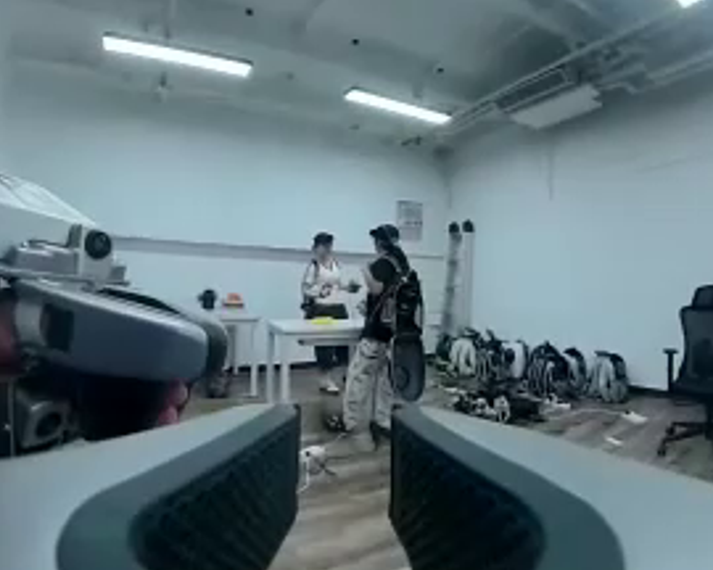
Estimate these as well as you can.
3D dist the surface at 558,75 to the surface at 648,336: 9 ft.
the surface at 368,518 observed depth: 6 ft.
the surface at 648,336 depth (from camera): 11 ft.
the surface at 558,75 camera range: 11 ft.
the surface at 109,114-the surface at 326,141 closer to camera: The surface at 109,114.
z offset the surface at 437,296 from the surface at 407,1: 10 ft.
